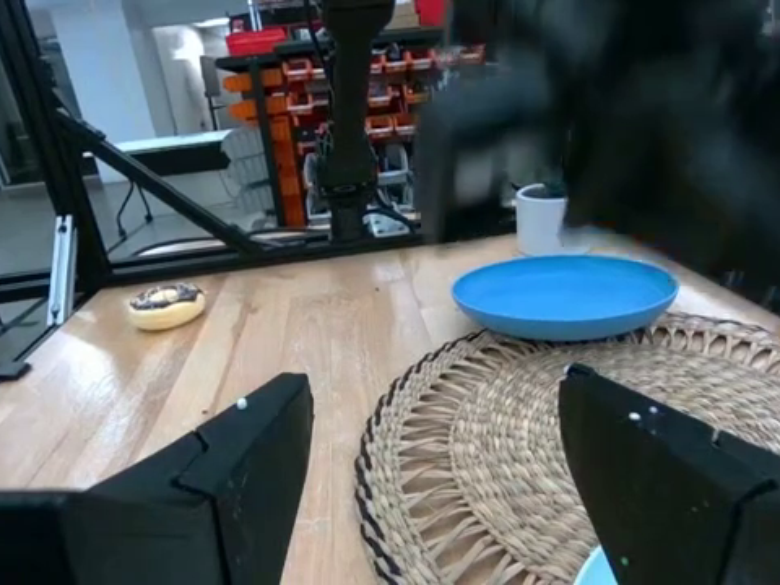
Which way should the wrist camera pan, right or left, to bring the plate at <546, 298> to the middle of the image?
Right.
Would the white-frosted donut at <166, 306> be in the half of this photo touching the neighbouring image if the neighbour went on the right?
No.
